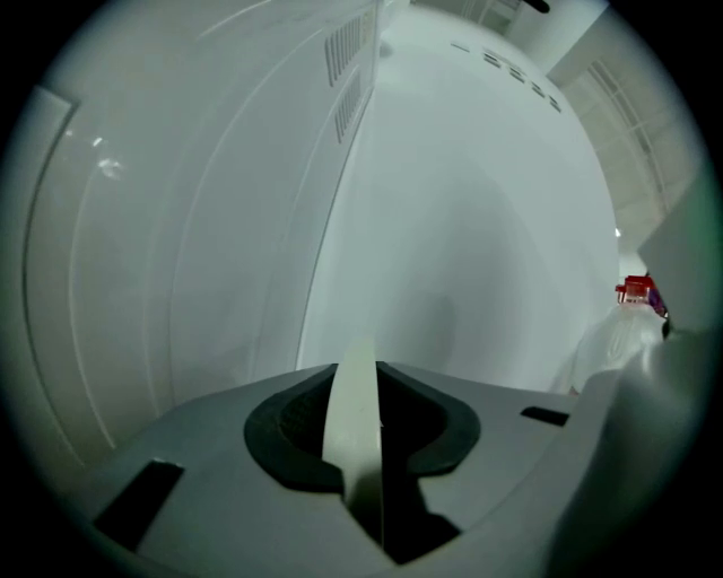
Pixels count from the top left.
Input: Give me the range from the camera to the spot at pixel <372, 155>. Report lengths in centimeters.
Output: 23.4 cm
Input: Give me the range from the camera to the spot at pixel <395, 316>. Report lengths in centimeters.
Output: 23.9 cm
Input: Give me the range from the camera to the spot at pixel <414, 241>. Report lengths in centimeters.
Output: 23.8 cm
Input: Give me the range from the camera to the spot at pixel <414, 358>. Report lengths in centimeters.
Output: 24.0 cm
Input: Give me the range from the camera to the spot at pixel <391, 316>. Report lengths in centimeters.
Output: 23.9 cm
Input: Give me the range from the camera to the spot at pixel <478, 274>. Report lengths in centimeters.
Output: 24.0 cm
